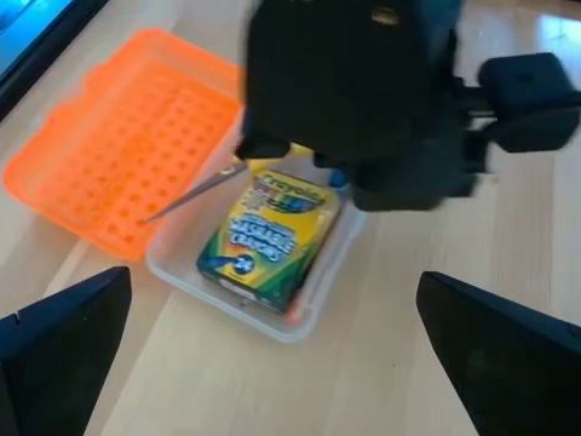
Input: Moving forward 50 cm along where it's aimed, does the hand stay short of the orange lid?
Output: No
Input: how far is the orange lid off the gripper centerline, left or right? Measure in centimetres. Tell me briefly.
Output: Best guess: 12.0 cm to the left.
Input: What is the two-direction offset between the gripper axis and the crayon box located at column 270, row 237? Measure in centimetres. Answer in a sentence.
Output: Shift 1.4 cm to the right and 6.2 cm down.
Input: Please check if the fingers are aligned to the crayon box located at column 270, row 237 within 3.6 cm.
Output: No
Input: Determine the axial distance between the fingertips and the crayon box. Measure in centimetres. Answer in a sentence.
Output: I'd say 18.9 cm.
